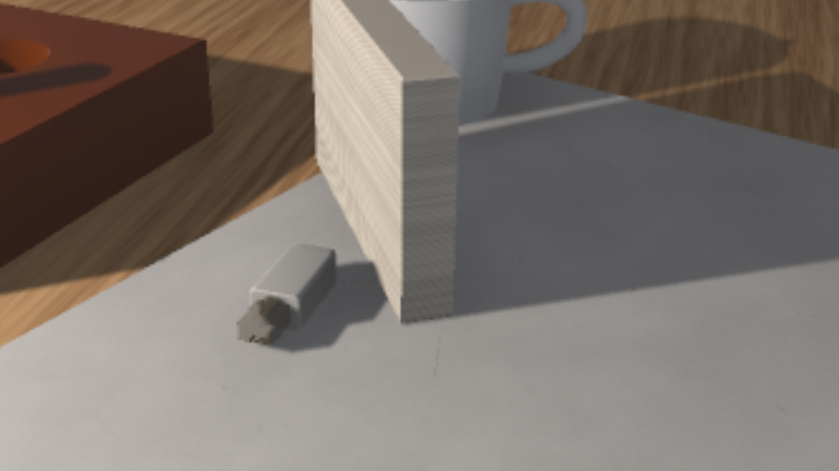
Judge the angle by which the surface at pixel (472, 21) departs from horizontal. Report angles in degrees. 89 degrees
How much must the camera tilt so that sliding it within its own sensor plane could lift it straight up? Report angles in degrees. 29 degrees
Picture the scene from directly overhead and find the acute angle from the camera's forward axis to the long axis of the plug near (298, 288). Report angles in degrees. 19 degrees
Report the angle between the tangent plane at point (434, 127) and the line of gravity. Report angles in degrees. 0 degrees
